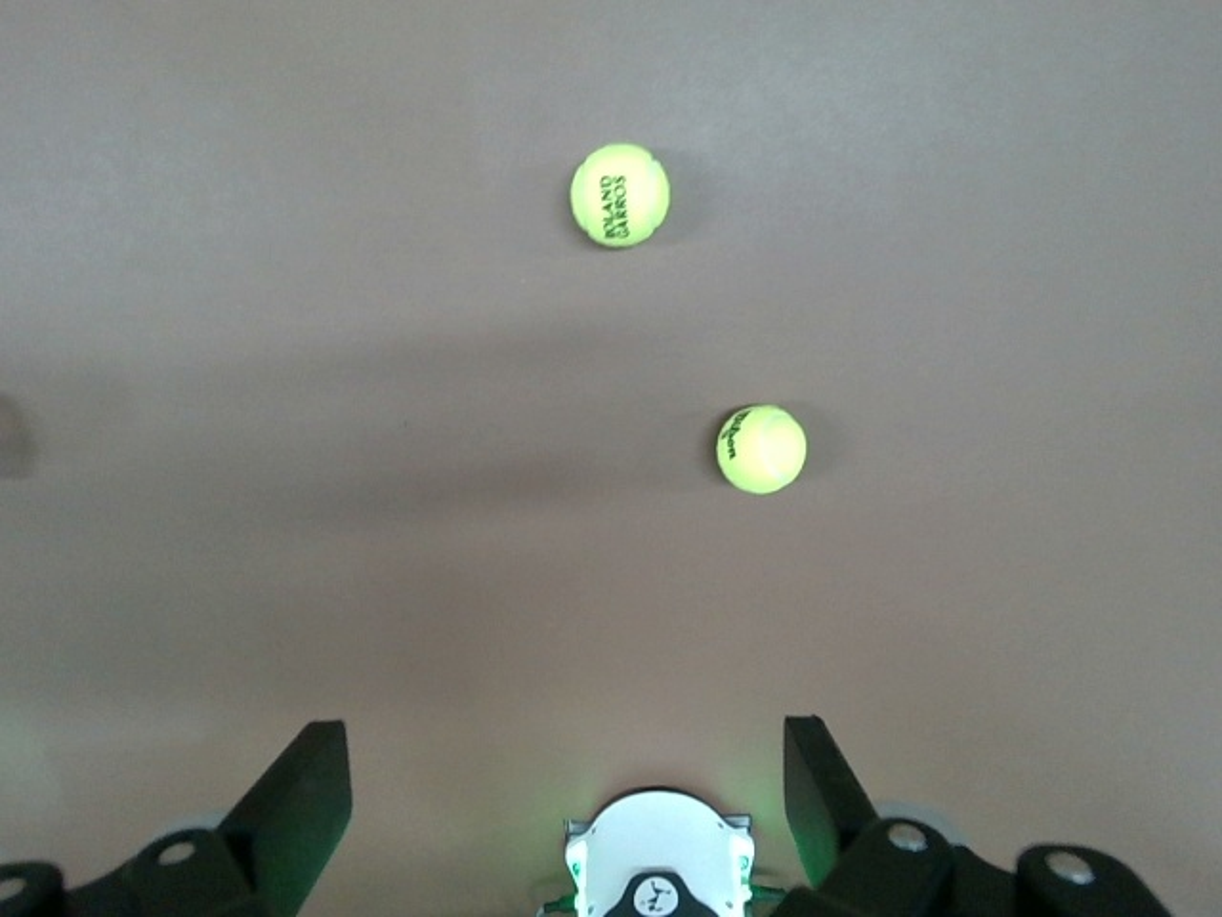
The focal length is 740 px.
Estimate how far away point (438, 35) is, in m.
0.519
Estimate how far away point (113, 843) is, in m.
0.774
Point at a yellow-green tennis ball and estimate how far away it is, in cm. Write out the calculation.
Location: (621, 190)
Edges: (620, 144), (620, 247)
Span in pixels = 247 − 144 = 103 px
Real span ≈ 6.8 cm
Distance = focal length × real span ÷ span in pixels = 740 × 6.8 ÷ 103 = 48.9 cm
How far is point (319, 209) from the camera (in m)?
0.559
